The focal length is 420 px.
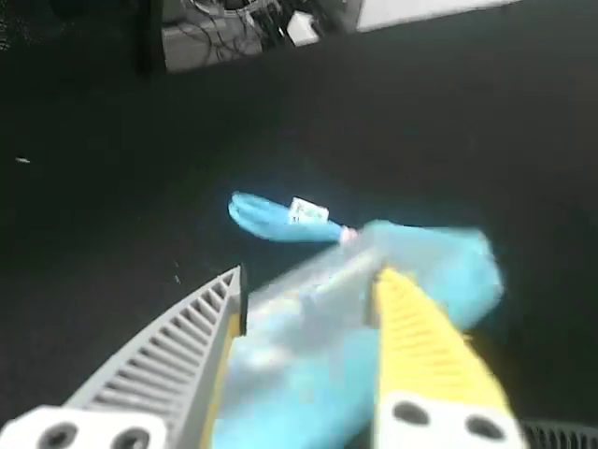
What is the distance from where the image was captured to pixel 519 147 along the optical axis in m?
0.400

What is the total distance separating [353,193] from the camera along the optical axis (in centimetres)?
36.9

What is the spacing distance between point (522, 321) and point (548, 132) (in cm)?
20.1

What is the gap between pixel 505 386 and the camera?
289 mm

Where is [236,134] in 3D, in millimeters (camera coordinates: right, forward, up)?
(-49, 401, 80)

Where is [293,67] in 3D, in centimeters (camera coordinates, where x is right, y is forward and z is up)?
(0.5, 45.1, 16.0)

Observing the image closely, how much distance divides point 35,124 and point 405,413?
435mm

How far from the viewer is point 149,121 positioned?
0.408 m

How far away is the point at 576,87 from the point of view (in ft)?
1.458

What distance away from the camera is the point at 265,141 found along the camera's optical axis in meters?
0.398

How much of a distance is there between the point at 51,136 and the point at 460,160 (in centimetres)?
37.7

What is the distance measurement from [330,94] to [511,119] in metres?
0.179

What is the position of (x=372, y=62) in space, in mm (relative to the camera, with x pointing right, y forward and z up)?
(90, 458, 168)

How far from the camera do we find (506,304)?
0.319 meters

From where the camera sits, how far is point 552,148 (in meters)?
0.400

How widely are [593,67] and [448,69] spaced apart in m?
0.163

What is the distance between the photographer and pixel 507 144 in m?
0.401
